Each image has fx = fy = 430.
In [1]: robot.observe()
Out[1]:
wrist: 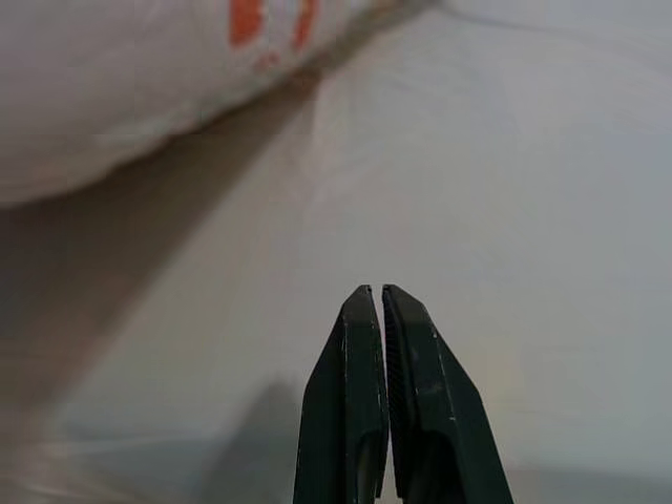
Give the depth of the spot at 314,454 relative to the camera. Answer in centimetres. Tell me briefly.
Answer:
Roughly 6.4 centimeters.
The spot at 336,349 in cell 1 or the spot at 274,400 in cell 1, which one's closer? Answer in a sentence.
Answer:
The spot at 336,349 in cell 1 is closer.
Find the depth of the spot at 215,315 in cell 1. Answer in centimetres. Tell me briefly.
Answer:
Approximately 21.3 centimeters.
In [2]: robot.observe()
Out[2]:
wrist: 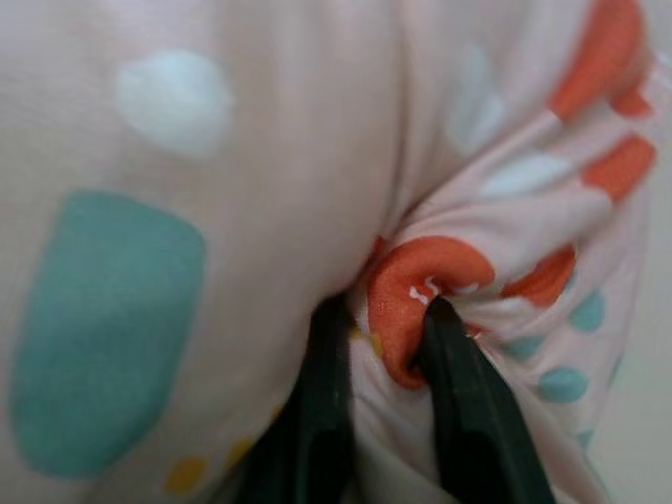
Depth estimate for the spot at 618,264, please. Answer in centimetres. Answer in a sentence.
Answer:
It's roughly 11.2 centimeters from the lens.
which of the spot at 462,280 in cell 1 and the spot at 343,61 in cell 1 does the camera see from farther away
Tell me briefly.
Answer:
Farther: the spot at 343,61 in cell 1
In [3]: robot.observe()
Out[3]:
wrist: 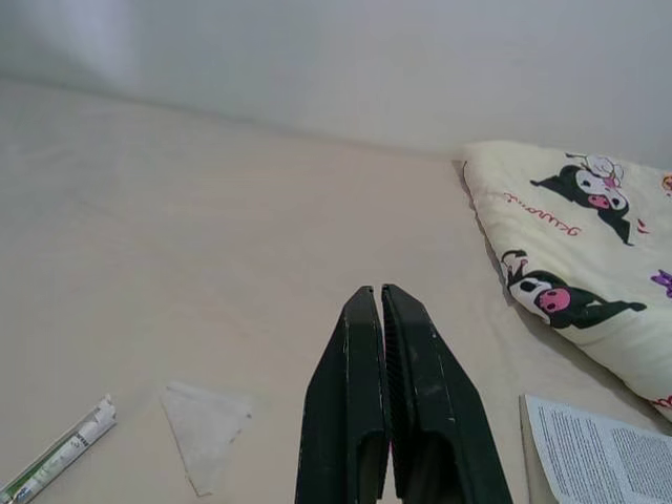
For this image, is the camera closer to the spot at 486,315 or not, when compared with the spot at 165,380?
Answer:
No
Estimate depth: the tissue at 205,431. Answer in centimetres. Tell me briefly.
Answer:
Approximately 44.1 centimeters.
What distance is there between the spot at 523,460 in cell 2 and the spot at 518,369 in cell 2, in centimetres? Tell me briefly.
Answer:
About 3.7 centimeters apart.
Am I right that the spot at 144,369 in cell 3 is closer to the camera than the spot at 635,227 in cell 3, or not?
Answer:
Yes
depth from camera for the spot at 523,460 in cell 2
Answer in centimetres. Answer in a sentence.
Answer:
It's roughly 6.4 centimeters from the lens.
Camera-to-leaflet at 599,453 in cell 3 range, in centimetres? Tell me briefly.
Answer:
Estimated at 47.8 centimeters.
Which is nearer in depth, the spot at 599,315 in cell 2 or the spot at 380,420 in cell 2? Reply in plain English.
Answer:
The spot at 380,420 in cell 2, by the look of it.
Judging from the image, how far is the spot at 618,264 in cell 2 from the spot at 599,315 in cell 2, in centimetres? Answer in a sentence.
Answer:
I get 1.5 centimeters.
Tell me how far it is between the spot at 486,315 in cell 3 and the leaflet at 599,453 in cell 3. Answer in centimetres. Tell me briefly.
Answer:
Just about 22.0 centimeters.
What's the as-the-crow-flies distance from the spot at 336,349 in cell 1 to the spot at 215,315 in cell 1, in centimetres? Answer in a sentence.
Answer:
They're about 14.6 centimeters apart.
